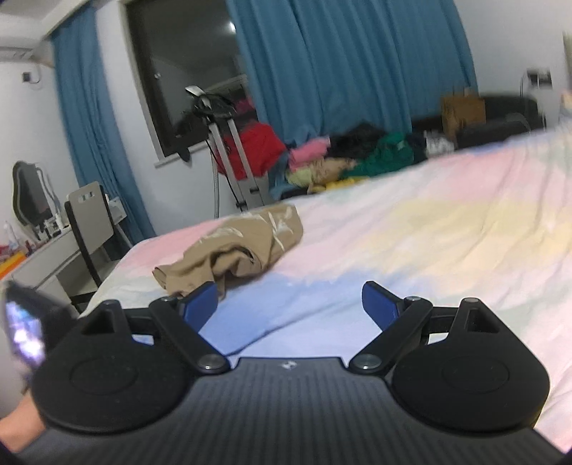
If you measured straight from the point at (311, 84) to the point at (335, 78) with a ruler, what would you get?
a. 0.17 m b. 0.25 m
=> a. 0.17 m
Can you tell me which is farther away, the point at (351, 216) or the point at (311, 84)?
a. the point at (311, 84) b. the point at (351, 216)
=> a. the point at (311, 84)
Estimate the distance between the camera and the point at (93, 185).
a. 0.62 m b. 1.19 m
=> b. 1.19 m
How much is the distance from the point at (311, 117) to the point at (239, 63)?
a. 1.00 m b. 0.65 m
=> b. 0.65 m
